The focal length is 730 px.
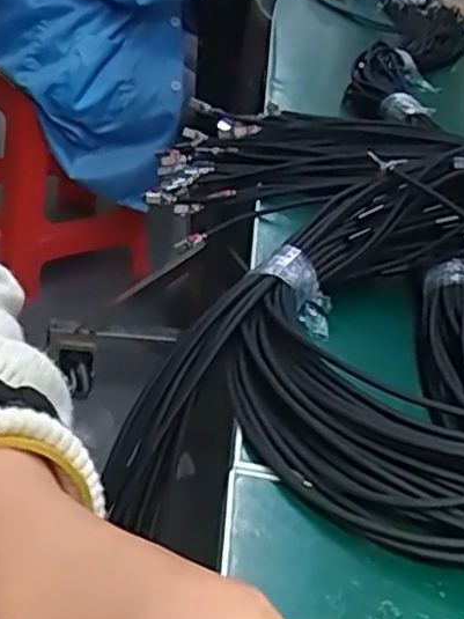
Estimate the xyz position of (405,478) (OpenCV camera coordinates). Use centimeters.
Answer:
(7.3, 7.0, 30.9)

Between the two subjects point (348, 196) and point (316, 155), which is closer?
point (348, 196)

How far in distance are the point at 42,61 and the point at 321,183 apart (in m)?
1.100

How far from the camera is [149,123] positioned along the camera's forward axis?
1533 mm

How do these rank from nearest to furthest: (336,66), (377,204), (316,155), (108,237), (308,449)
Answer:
1. (308,449)
2. (377,204)
3. (316,155)
4. (336,66)
5. (108,237)

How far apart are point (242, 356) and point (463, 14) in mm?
1288

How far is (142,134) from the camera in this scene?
155.1 centimetres

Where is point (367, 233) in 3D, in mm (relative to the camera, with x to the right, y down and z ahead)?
(83, -47, 444)

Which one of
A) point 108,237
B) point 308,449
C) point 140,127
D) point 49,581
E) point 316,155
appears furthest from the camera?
point 108,237

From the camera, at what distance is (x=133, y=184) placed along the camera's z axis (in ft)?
5.287

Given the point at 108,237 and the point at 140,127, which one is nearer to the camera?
the point at 140,127

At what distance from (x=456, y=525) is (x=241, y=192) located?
1.102 ft

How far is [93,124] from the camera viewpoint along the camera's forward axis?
150.0 cm

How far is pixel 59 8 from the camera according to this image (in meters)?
1.452

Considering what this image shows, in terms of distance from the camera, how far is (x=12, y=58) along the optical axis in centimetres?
148.9

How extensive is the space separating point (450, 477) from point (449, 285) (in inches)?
6.38

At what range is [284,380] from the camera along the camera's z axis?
0.349m

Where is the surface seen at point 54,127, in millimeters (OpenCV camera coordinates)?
(-376, -386, 1549)

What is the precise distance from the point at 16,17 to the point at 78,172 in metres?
0.343

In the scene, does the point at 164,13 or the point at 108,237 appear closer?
the point at 164,13

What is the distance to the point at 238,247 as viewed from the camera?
4.508 ft

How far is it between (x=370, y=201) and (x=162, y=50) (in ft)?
3.900

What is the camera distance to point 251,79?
1.303 meters
